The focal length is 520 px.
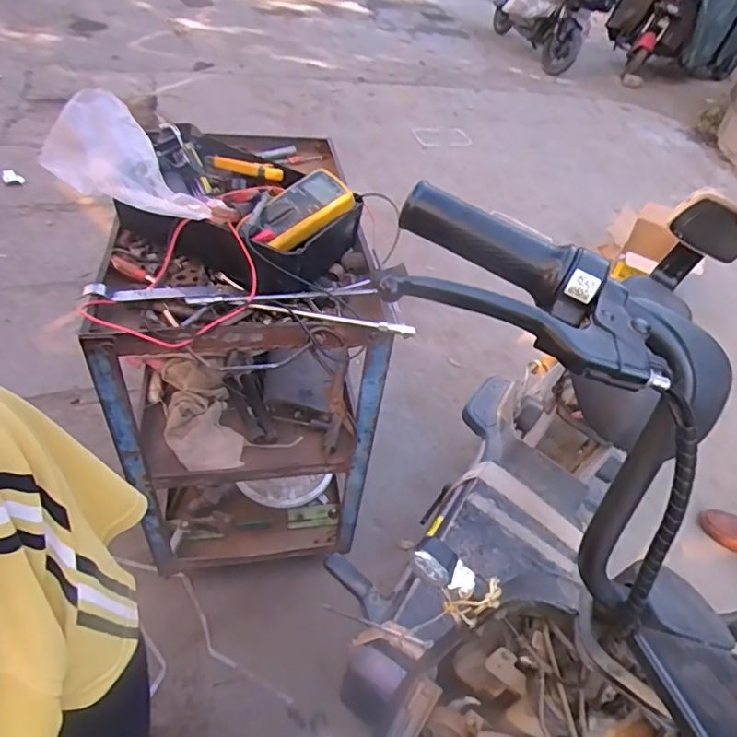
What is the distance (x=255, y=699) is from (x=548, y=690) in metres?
0.73

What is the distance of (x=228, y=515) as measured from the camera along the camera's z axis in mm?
1122

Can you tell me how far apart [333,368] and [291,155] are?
1.982 ft

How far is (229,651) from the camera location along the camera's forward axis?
1055 millimetres

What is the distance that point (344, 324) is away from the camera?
2.281 ft

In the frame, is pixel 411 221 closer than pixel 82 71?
Yes

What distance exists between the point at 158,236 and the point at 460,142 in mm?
2063

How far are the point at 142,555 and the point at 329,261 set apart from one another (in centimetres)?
82.4

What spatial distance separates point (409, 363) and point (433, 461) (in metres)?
0.39

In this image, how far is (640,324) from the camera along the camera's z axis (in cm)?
32.0

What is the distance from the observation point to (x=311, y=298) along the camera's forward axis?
0.74 m

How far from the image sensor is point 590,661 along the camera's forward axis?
0.41 m

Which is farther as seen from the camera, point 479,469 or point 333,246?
point 479,469

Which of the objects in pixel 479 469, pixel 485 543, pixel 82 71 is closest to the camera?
pixel 485 543

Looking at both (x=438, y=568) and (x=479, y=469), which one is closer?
(x=438, y=568)

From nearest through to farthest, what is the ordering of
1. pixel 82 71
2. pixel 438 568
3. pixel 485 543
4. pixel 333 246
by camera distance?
pixel 438 568
pixel 333 246
pixel 485 543
pixel 82 71

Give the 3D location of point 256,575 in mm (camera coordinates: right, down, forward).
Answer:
(-241, 446, 1132)

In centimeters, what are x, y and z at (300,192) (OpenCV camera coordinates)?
(-9.7, -25.3, 75.4)

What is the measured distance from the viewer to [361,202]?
2.582 feet

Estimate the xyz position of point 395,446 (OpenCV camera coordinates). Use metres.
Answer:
(0.075, 0.216, 1.453)

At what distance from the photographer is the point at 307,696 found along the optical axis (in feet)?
3.28

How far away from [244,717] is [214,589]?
24.6 centimetres

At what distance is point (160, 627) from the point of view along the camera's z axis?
1060mm
